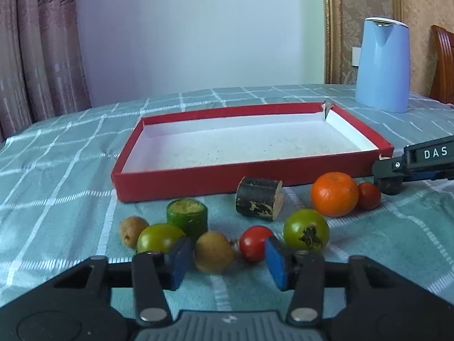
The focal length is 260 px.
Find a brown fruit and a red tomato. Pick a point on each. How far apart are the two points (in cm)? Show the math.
Brown fruit: at (214, 252), depth ≈ 15.9 cm
Red tomato: at (254, 242), depth ≈ 16.8 cm
Offset across the image ≈ 2.7 cm
Depth offset = 16.8 − 15.9 = 0.9 cm
Distance = √(offset across the image² + depth offset²) = √(2.7² + 0.9²) = 2.8 cm
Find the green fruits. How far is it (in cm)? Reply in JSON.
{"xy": [305, 229], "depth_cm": 16.6}
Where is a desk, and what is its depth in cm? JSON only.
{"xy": [47, 174], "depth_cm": 31.4}
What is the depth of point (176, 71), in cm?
117.4
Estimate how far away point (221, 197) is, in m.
0.254
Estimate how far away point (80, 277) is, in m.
0.080
